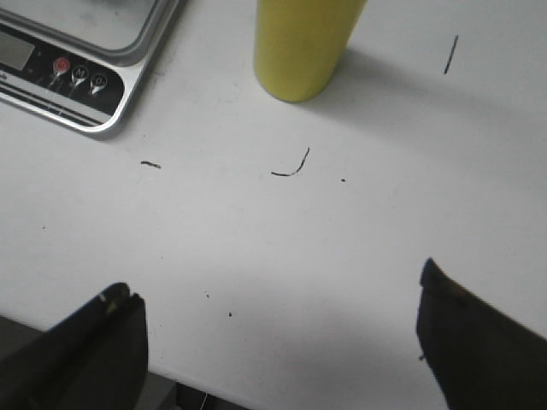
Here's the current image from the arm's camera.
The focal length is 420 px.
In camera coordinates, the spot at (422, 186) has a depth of 33.0 cm.
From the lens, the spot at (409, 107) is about 34.1 cm away.
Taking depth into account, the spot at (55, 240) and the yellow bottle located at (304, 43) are 21.8 cm apart.
